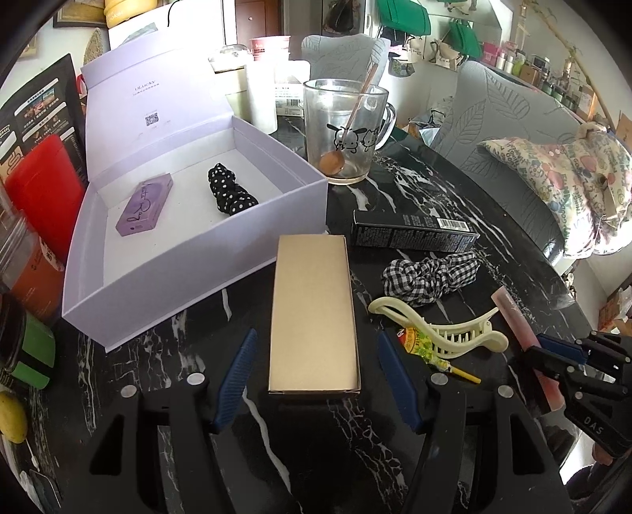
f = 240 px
| less depth (pixel (371, 233) vs pixel (242, 446)) | pixel (242, 446) |
| less depth (pixel (124, 145) vs pixel (354, 378)) | pixel (354, 378) |
| less depth (pixel (349, 345) vs pixel (455, 236)) | pixel (349, 345) |
